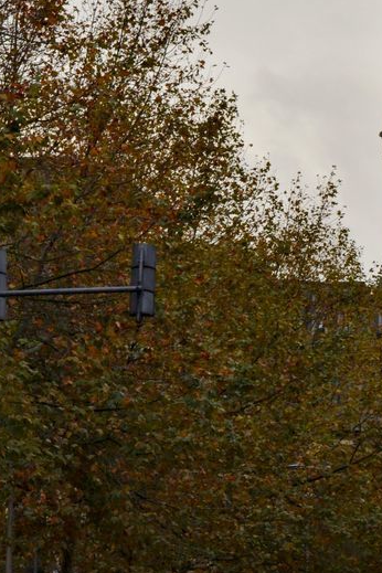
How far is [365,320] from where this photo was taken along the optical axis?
250ft

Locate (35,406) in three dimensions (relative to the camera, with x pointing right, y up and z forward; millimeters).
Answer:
(-2579, -2003, 39112)

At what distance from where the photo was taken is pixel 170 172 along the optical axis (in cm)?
4721

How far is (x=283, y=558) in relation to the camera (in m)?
62.3

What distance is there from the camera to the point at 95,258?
40.8m

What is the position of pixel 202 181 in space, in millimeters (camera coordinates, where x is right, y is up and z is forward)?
(238, 2126, 47733)

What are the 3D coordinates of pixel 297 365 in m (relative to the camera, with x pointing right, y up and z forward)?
(2.69, -2.01, 59.22)

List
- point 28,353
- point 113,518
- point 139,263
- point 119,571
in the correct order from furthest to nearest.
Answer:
point 119,571 > point 113,518 > point 28,353 > point 139,263

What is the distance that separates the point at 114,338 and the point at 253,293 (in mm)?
21022

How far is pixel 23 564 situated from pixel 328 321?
12.1 m

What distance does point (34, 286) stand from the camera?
134ft

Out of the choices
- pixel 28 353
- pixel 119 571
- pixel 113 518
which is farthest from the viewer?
pixel 119 571

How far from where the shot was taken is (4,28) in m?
39.2

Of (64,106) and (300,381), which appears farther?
(300,381)

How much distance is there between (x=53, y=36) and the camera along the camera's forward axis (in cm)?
4008

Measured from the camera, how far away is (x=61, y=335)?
1650 inches

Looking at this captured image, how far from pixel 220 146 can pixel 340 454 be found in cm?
1631

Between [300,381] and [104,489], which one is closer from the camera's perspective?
[104,489]

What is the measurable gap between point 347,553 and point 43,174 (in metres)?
26.8

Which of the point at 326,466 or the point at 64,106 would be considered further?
the point at 326,466

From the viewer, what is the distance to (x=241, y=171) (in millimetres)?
57797

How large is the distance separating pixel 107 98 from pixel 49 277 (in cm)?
349

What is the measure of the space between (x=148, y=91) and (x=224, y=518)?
9.70 m
